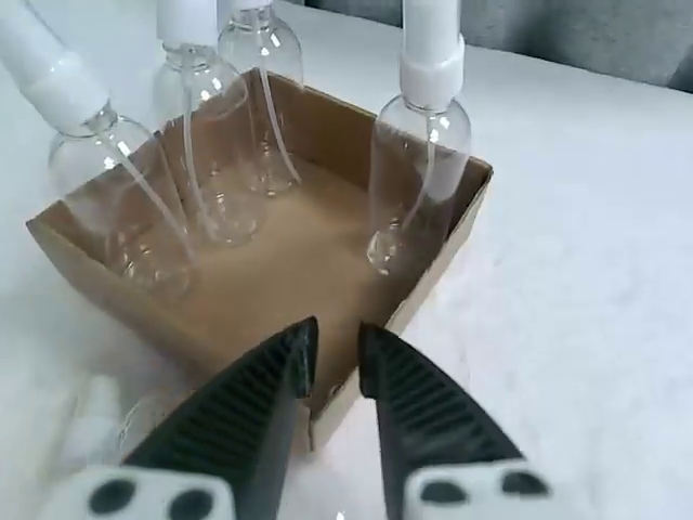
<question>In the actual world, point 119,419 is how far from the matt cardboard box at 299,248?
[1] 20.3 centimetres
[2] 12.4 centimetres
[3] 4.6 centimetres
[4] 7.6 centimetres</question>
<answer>[2] 12.4 centimetres</answer>
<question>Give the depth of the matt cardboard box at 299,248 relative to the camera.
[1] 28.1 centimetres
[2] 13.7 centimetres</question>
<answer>[1] 28.1 centimetres</answer>
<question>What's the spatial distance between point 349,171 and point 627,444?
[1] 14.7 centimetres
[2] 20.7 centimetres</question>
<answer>[2] 20.7 centimetres</answer>
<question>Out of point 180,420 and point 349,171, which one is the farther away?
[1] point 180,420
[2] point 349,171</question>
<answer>[2] point 349,171</answer>
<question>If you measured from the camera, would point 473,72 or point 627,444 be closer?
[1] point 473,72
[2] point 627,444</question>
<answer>[2] point 627,444</answer>
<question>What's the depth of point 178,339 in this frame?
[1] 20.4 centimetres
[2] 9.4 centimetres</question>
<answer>[1] 20.4 centimetres</answer>
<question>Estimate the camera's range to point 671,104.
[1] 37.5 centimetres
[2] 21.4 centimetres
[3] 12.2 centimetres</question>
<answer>[1] 37.5 centimetres</answer>
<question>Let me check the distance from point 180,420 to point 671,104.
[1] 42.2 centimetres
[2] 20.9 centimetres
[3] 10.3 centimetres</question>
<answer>[1] 42.2 centimetres</answer>
